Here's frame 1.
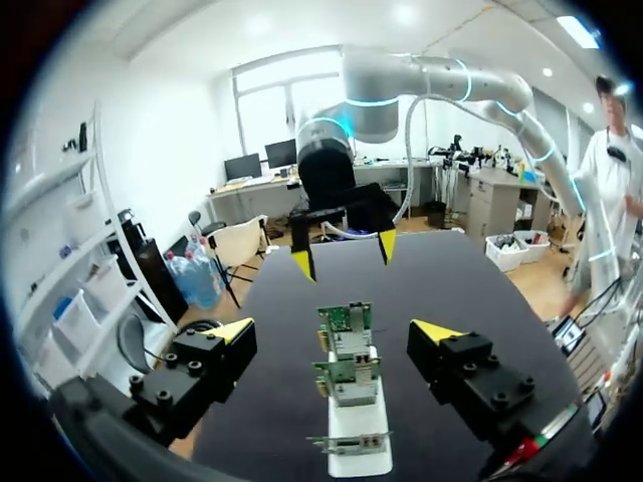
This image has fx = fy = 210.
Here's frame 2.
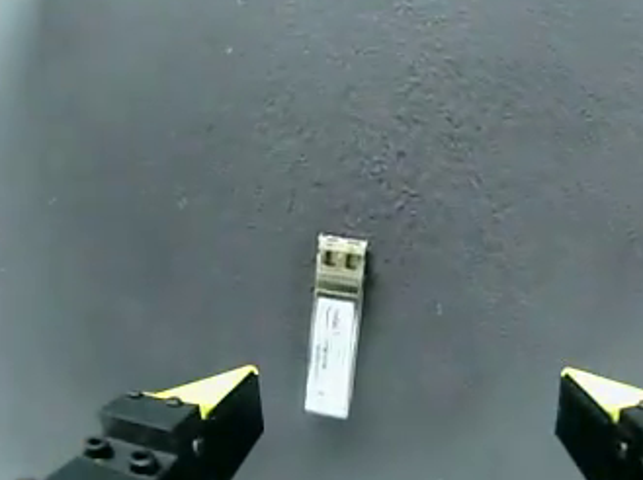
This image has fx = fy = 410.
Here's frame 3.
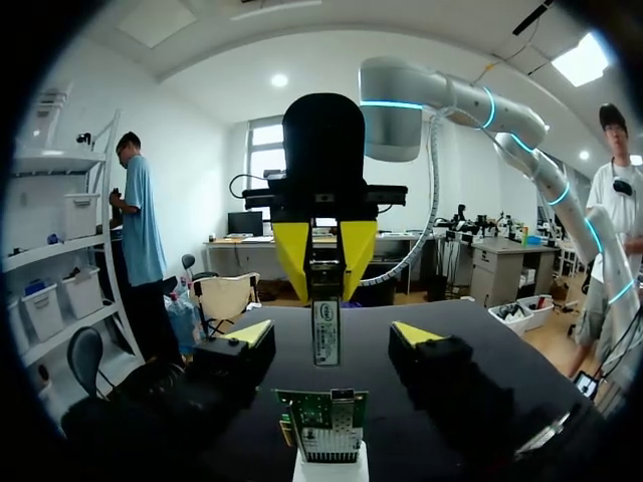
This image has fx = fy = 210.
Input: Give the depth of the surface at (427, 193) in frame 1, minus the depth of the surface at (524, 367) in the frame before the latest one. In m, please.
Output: 2.55 m
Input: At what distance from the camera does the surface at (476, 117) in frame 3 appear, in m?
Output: 0.24 m
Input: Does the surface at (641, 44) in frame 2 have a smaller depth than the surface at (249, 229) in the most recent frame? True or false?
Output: true
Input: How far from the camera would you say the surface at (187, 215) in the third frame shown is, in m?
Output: 2.12 m
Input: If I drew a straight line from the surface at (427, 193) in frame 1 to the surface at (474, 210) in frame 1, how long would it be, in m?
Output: 1.00 m
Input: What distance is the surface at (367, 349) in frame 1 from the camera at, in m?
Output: 0.28 m
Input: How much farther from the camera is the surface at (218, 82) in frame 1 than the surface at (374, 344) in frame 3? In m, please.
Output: 1.82 m
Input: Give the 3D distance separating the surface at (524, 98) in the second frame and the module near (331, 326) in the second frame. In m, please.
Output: 0.09 m
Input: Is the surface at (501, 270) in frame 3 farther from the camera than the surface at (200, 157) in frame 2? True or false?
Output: true
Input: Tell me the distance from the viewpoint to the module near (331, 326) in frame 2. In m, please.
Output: 0.12 m
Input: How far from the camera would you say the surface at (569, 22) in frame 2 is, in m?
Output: 0.11 m
